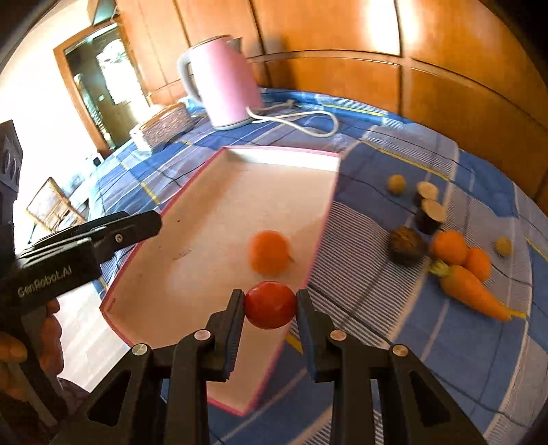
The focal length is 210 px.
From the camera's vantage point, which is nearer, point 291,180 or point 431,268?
point 431,268

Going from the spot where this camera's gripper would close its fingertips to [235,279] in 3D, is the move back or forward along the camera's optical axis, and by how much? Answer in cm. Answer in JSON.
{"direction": "forward", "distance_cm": 6.8}

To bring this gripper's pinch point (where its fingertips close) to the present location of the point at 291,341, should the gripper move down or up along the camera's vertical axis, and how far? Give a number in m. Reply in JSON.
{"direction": "down", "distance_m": 0.046}

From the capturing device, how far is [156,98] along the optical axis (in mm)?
1024

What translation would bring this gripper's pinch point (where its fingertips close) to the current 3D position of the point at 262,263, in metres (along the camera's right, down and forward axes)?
(-0.007, -0.016, 0.048)

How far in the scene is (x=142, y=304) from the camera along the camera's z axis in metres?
0.195

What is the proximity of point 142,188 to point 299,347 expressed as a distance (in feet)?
1.343

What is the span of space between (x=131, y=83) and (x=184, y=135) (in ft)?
12.112

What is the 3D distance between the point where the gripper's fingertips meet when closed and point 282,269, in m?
0.059

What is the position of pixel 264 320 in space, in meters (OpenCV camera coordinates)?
(-0.003, 0.045, 0.110)

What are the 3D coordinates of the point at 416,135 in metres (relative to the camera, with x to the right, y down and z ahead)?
(0.283, -0.199, 0.296)

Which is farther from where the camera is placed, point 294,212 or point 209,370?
point 294,212

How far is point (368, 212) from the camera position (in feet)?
0.732

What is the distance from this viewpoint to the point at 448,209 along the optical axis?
0.204 meters

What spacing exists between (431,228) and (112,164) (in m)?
0.929

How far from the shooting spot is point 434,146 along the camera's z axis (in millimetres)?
264

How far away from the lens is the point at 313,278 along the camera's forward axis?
0.185m

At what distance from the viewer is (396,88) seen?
29.7 centimetres

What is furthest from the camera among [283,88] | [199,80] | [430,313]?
[283,88]

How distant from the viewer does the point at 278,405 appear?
0.123 m

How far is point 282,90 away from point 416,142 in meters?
0.387

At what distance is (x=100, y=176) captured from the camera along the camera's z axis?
0.567m

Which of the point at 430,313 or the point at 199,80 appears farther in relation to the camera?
the point at 199,80

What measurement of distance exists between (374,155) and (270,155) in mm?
166

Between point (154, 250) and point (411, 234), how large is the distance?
289mm

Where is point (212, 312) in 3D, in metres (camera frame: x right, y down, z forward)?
(-0.053, 0.067, 0.180)

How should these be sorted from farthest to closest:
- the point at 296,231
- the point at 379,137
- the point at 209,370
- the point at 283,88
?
the point at 283,88, the point at 379,137, the point at 296,231, the point at 209,370
